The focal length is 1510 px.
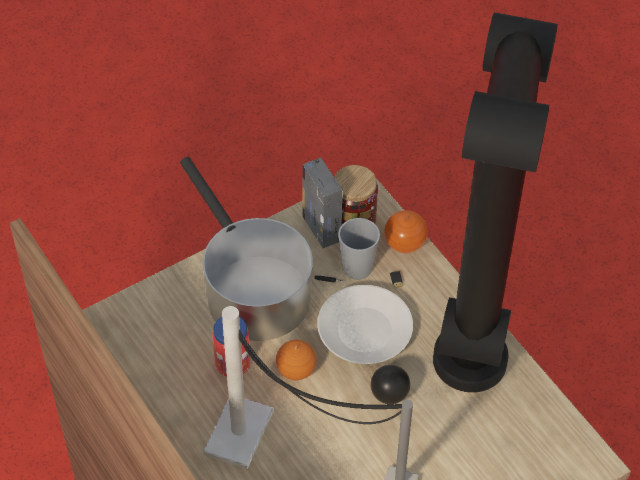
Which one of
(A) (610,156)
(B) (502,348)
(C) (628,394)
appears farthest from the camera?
(A) (610,156)

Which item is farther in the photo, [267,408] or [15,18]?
[15,18]

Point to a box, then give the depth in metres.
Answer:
(321, 202), 2.798 metres

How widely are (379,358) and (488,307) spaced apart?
0.906 ft

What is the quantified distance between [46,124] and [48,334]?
1.688 m

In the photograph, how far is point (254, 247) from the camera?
2.859m

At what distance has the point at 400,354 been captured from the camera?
2.753 metres

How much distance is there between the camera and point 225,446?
2617mm

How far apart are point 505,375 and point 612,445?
1.039m

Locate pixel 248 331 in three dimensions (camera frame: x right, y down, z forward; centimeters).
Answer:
(-12.6, 16.2, 266.5)

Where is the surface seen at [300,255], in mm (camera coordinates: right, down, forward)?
(-36, 29, 2816)

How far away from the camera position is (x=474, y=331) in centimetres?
259.6

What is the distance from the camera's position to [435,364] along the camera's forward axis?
8.910 ft

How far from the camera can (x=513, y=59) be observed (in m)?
2.418

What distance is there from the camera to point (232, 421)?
259.9 cm

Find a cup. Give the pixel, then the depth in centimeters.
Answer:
(358, 247), 286.3 centimeters

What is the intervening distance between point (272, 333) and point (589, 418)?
1241 millimetres

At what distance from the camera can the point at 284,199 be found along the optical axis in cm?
412.3

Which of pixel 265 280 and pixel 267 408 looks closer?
pixel 267 408
